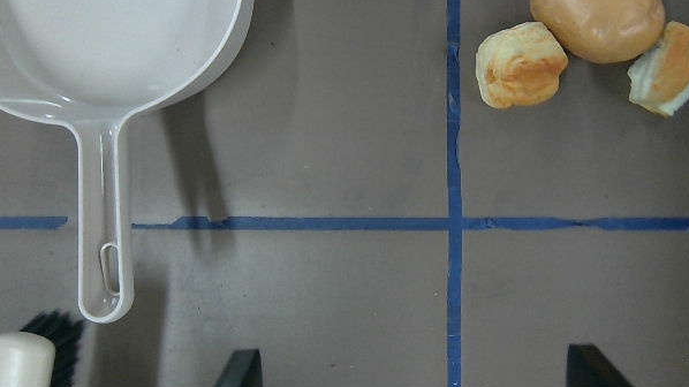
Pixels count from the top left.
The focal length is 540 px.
Q1. Reading the image from its top edge downward, does the dustpan handle come after the cream dustpan?
[1] yes
[2] no
A1. 1

Q2. If you rotated this photo by 180 degrees, would the cream dustpan be the higher of the two, compared with the dustpan handle?
[1] yes
[2] no
A2. 2

Q3. If one sentence says the dustpan handle is not left of centre and another says the dustpan handle is not right of centre, which sentence is wrong, the second or the first?
[1] the first
[2] the second
A3. 1

Q4. If the image gets a direction arrow showing which way the gripper must move to reach the cream dustpan, does it point right or left?
[1] left
[2] right
A4. 1

Q5. Quick one, camera's view: which side of the dustpan handle is closer to the gripper, left or right?
[1] right
[2] left
A5. 1

